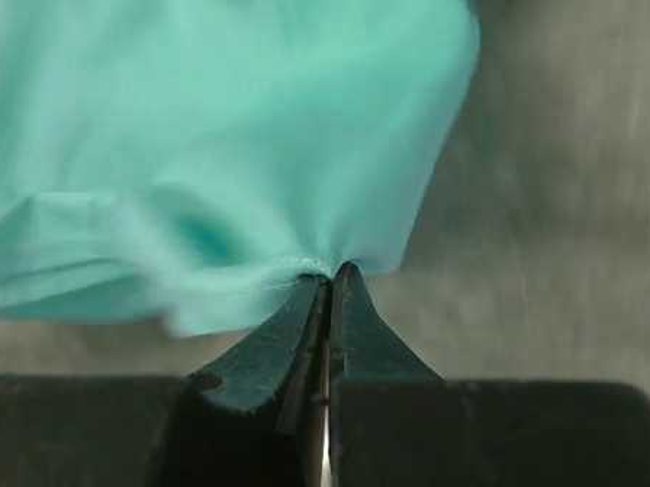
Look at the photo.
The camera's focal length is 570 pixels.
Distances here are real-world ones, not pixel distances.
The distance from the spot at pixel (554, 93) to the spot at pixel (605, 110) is 0.034 m.
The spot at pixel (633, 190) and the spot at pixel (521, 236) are 0.075 m apart.
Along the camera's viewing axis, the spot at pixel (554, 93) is 0.371 m out.
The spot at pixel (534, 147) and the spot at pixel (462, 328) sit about 0.130 m from each other.
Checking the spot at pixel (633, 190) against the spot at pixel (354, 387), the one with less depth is the spot at pixel (354, 387).
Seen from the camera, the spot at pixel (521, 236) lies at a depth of 0.361 m.
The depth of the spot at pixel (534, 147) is 0.371 m.
